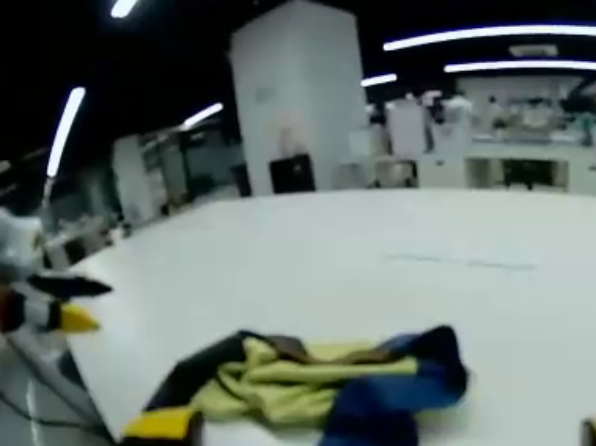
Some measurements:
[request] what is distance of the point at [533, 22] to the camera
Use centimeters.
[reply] 308.7 centimeters
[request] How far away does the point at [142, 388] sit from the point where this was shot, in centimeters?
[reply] 40.1 centimeters
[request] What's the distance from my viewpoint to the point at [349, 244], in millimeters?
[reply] 745 millimeters
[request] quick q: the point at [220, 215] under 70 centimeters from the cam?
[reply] no
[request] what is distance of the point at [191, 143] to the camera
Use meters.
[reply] 5.495 meters
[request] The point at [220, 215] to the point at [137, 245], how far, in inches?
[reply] 16.7 inches
